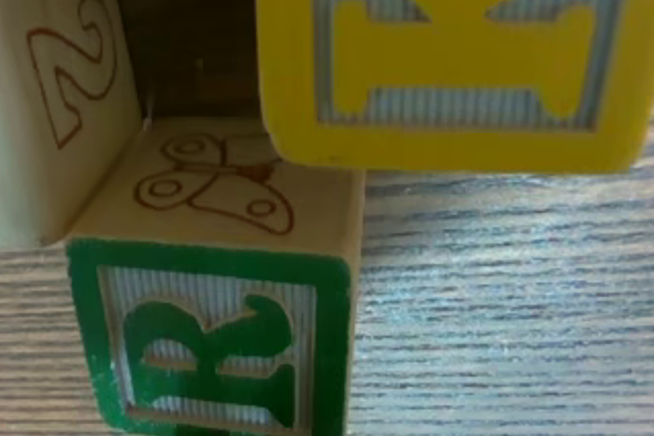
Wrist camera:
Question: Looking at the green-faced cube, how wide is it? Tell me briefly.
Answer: 3.0 cm wide.

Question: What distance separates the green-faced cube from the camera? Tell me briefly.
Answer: 6.7 cm from the camera.

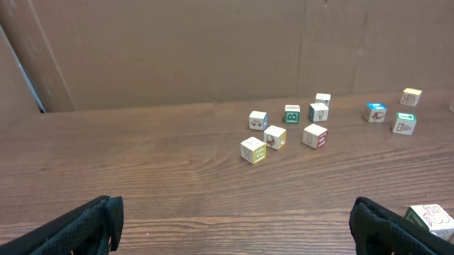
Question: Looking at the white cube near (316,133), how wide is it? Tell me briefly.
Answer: 4.4 cm wide.

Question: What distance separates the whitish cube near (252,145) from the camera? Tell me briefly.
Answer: 38.3 cm from the camera.

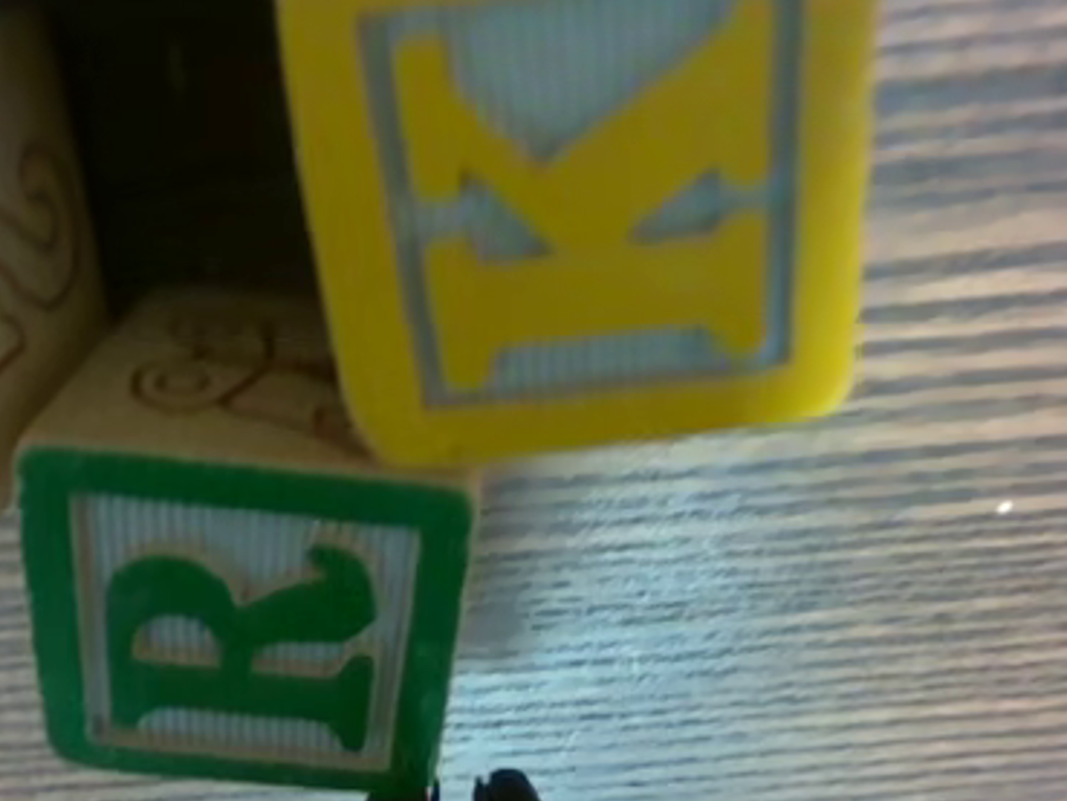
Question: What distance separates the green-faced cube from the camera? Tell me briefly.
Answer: 6.3 cm from the camera.

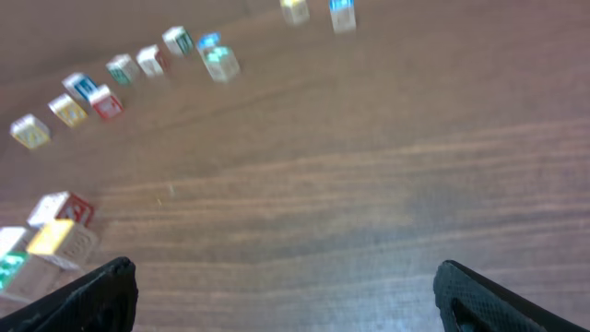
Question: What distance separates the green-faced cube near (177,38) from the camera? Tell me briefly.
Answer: 48.4 cm from the camera.

